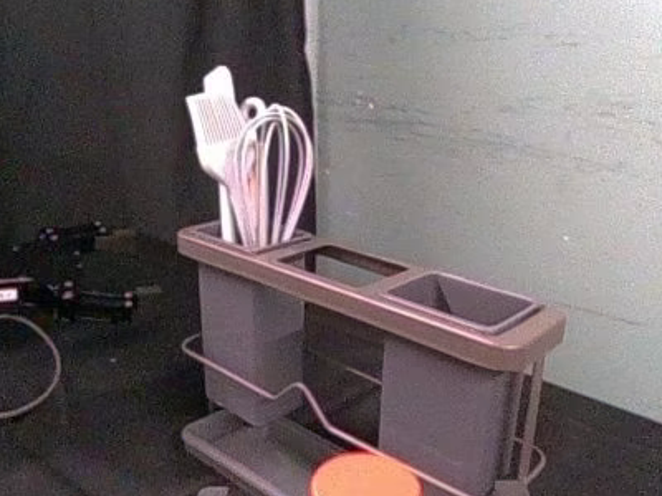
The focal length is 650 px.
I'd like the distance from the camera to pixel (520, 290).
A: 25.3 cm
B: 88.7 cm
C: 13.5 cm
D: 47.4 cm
B
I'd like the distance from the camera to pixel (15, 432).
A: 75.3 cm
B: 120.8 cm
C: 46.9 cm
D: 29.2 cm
C
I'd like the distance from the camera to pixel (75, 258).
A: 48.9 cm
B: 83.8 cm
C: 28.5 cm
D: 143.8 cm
A
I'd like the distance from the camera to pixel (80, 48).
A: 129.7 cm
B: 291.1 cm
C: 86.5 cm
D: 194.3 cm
C
